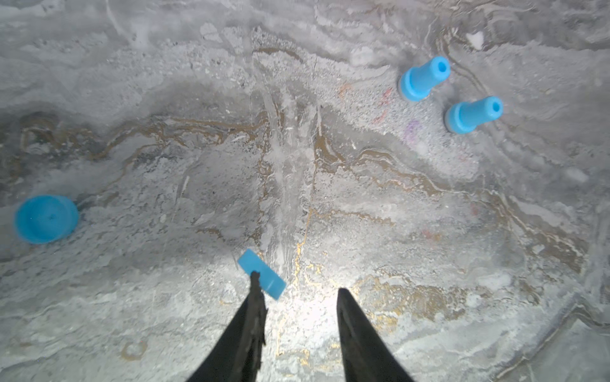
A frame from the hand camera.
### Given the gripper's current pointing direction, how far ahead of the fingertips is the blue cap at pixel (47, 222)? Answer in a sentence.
It's 3.7 cm.

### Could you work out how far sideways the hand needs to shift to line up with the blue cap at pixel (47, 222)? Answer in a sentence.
It comes to 14.5 cm left.

